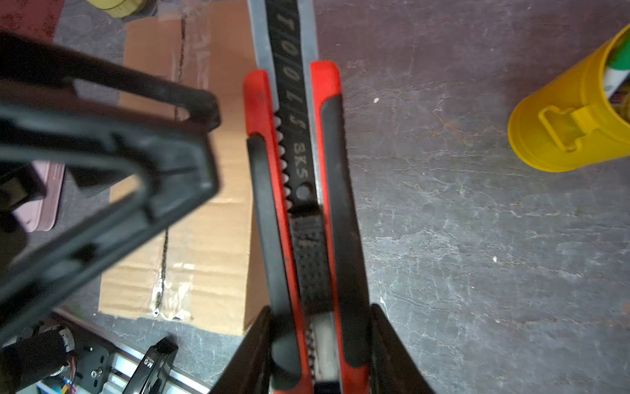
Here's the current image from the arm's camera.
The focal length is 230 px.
<question>Give the depth of the surface at (287, 112) relative to the camera. Say it as you would aloud.</question>
<answer>seventy-two millimetres</answer>
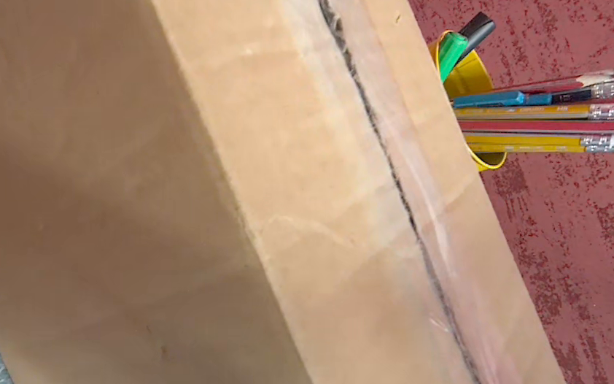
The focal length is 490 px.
<question>Give the depth of the surface at (196, 53) relative to the camera. Say it as you would aloud.</question>
<answer>ninety-eight millimetres</answer>
